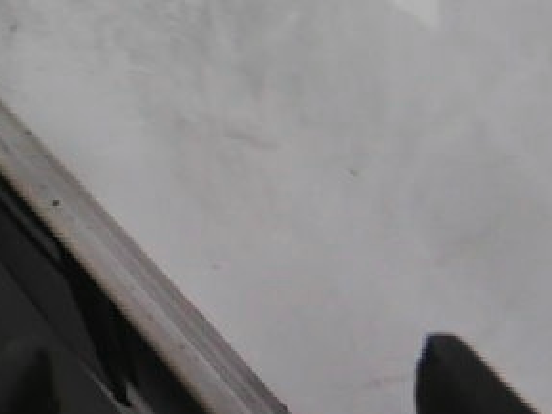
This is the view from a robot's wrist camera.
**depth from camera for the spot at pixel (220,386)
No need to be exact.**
Maybe 281 mm.

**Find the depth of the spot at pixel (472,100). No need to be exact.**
It's 233 mm away.

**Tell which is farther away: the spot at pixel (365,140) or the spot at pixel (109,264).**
It would be the spot at pixel (109,264).

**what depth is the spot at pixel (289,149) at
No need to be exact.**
Around 268 mm.

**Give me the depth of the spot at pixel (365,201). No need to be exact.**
Looks like 253 mm.

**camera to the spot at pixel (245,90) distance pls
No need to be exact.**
The depth is 277 mm.

